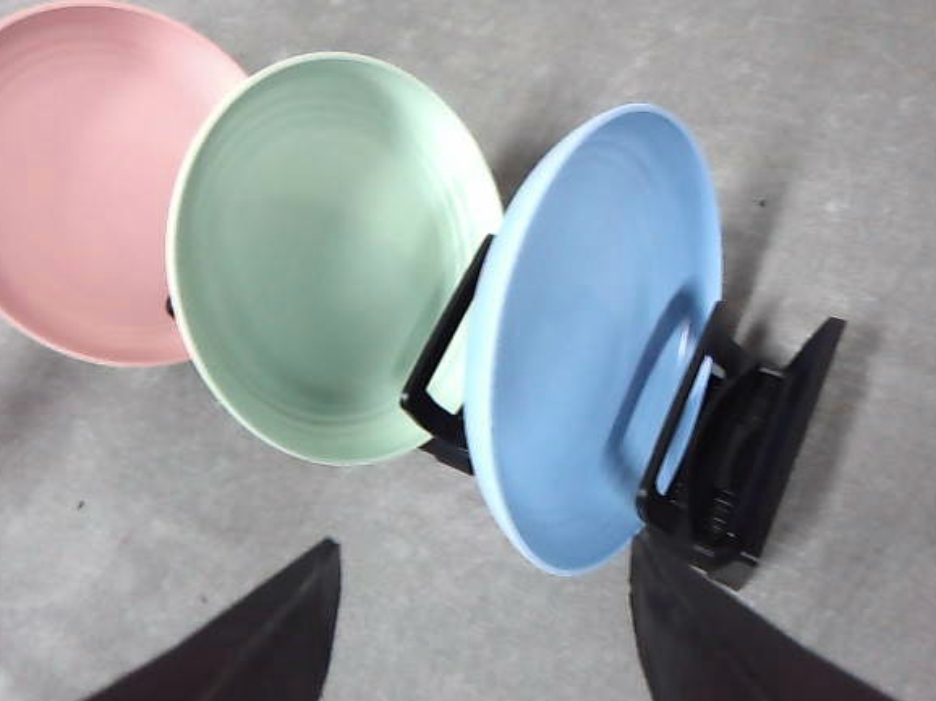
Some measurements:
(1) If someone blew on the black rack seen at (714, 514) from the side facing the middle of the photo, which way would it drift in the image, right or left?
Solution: right
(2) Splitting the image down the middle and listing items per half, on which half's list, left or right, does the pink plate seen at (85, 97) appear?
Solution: left
